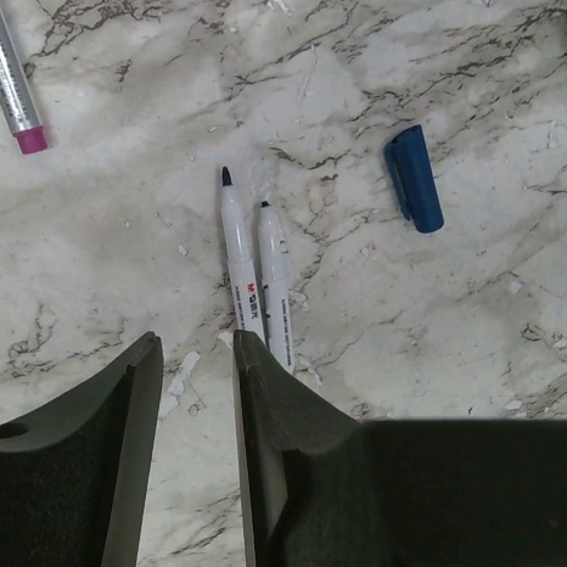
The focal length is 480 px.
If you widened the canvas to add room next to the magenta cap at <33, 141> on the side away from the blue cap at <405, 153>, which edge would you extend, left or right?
left
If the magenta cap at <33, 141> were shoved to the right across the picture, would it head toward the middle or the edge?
the middle
